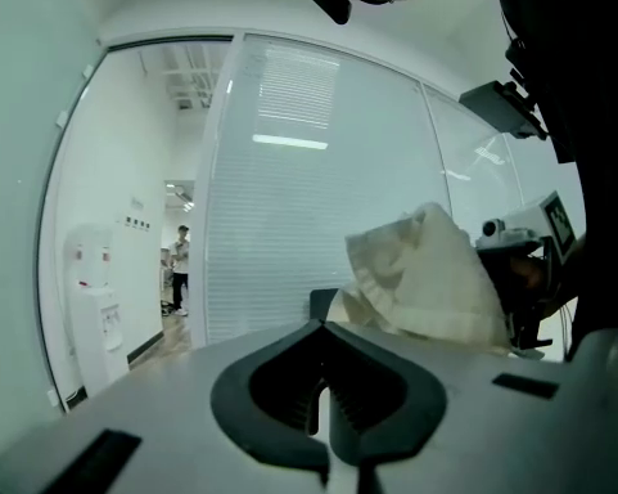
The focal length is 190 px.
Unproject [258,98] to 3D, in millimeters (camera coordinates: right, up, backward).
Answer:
(-239, 673, -729)

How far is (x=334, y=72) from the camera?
0.817m

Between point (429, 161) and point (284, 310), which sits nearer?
point (284, 310)

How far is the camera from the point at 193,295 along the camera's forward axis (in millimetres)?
635

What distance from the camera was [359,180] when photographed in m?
0.814

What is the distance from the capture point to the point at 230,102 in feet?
2.303

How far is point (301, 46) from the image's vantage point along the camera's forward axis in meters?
0.786

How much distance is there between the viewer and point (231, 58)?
704 mm

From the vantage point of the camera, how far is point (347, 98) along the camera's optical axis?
2.702 feet

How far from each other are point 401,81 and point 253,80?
0.933 metres

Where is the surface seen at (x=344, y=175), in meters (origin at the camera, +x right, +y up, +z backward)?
(0.157, 0.312, -0.802)

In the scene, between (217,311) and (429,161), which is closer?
(217,311)

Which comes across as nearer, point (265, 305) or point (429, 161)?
point (265, 305)

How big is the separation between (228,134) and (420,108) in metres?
1.138

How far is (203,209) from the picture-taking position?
66.0cm

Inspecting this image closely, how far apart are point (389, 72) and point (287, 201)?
1.125 meters

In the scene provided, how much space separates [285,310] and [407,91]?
1.425 m

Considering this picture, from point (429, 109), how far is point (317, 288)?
1.292 meters

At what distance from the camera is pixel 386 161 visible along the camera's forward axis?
84.6cm

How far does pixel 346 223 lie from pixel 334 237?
80 millimetres

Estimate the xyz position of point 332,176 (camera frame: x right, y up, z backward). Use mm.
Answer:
(98, 300, -790)
